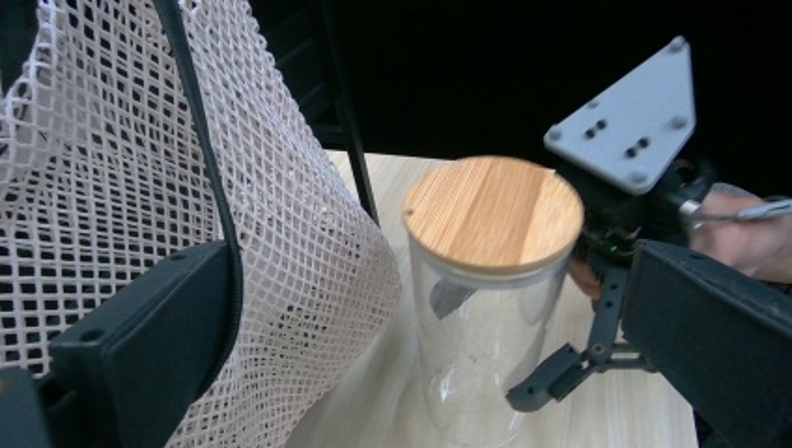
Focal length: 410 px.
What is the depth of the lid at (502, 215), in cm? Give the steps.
True size ≈ 6.5 cm
Edges: (404, 215), (581, 215)
Size in the image = 581 − 404 = 177 px
Distance = focal length × true size / size in the image = 410 × 6.5 / 177 = 15.1 cm
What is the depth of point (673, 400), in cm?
28.0
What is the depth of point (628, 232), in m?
0.204
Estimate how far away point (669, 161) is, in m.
0.175
